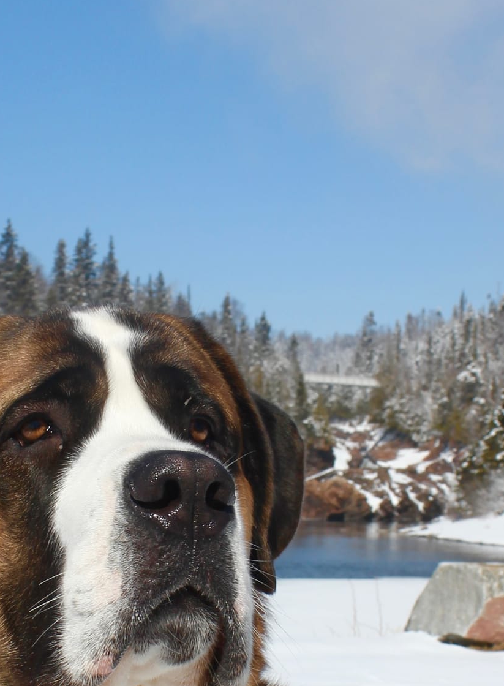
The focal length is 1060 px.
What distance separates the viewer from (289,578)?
28510 millimetres

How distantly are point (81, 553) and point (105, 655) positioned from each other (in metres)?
0.21

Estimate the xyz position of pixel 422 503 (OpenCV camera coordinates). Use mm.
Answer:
(10268, 9826, 65630)

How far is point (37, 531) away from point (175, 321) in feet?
3.21

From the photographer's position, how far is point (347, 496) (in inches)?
2577

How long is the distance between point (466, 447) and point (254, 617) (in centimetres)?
7359

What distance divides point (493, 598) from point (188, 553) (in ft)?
39.1

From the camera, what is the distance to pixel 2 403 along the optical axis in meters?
2.45

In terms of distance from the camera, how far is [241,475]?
2.82 m

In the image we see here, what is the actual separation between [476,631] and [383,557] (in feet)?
87.2

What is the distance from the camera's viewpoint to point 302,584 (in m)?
24.8

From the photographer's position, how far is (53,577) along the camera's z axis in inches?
85.9

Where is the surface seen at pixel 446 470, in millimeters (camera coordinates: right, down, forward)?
(12326, 8265, 69304)

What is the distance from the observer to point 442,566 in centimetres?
1437

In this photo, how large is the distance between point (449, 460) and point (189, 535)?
71.0 m

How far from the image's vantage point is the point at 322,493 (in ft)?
214

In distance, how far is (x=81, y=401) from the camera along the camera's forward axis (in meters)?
2.47

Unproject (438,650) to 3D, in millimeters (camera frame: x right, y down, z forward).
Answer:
(2278, 3778, 13078)
